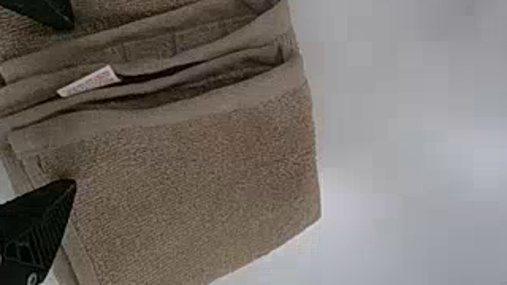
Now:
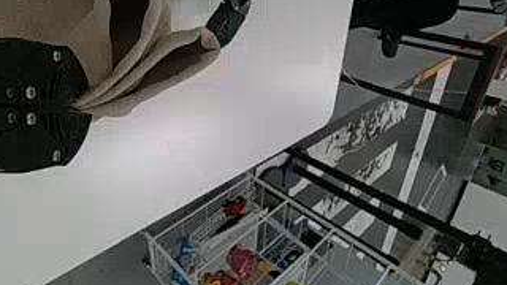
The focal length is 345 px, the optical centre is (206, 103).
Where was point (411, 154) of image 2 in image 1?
out of view
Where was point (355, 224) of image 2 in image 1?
out of view
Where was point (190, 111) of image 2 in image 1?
[364, 213]
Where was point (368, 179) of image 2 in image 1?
out of view
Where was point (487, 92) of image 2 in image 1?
out of view
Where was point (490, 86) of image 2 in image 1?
out of view
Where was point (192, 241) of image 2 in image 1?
out of view
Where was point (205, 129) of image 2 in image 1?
[383, 242]
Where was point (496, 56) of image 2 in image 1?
out of view
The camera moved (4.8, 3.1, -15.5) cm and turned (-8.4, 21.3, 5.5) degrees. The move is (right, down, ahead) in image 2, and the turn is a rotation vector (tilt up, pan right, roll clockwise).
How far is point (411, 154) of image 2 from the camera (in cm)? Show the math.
Same point in image 1: out of view, so can't triangulate
Depth by eye ≈ 470.7 cm
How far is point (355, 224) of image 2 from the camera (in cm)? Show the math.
Same point in image 1: out of view, so can't triangulate
Depth by eye ≈ 408.6 cm
